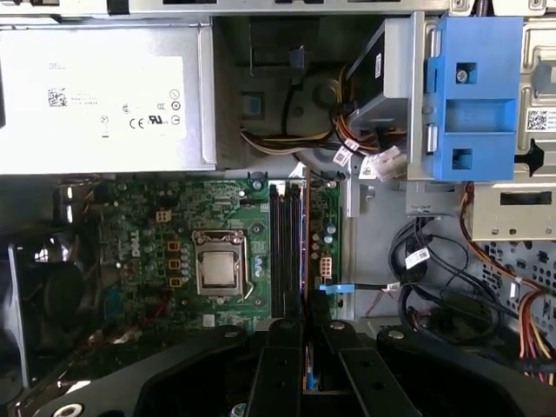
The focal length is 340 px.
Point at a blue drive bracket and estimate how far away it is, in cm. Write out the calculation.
Pixel: (473, 69)
Edges: (468, 180), (476, 17)
Apparent size = √((476 − 468)² + (180 − 17)²) = 163 px
Real size ≈ 8.1 cm
Distance = focal length × real size ÷ apparent size = 340 × 8.1 ÷ 163 = 16.9 cm
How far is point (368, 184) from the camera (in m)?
0.350
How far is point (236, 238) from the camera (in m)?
0.339
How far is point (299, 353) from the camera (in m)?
0.098
